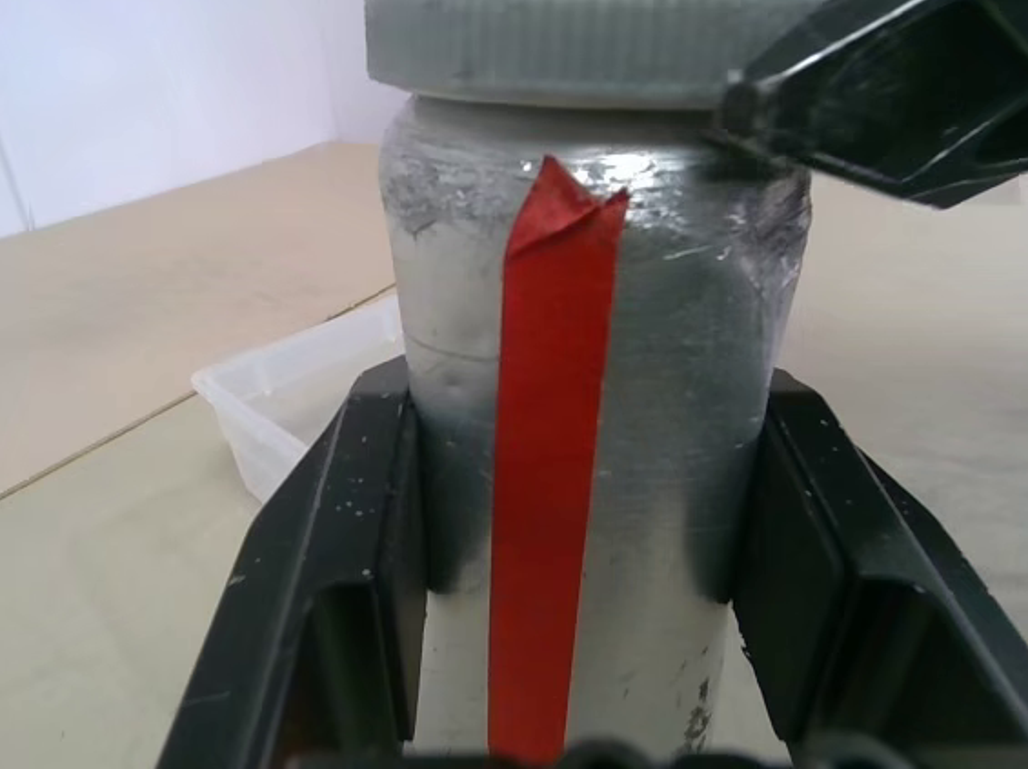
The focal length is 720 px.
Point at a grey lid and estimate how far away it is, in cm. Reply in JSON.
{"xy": [554, 40], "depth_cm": 5.7}
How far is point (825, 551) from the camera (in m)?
0.062
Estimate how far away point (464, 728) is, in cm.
9.0
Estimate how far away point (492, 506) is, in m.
0.068
